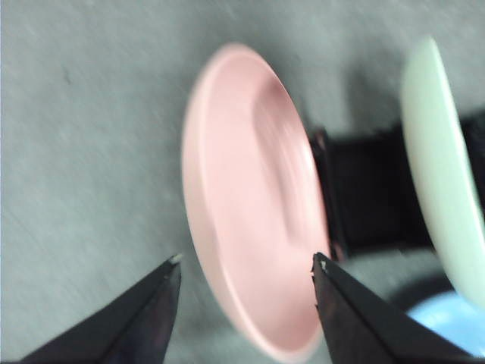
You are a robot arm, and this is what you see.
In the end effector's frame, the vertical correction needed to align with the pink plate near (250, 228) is 1.9in down.
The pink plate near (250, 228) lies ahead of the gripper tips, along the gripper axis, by 4.5in.
